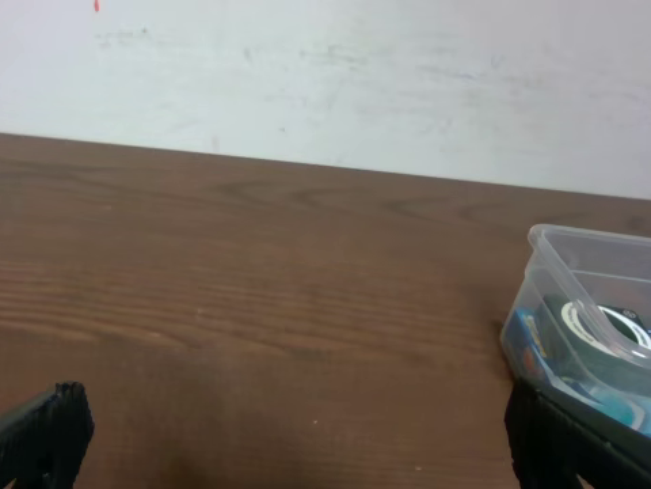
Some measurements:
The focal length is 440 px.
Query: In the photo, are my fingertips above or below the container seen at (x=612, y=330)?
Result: below
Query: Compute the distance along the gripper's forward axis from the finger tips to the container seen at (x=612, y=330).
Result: 124 millimetres
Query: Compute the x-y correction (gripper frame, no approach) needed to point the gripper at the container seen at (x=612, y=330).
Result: 179 millimetres right and 75 millimetres down
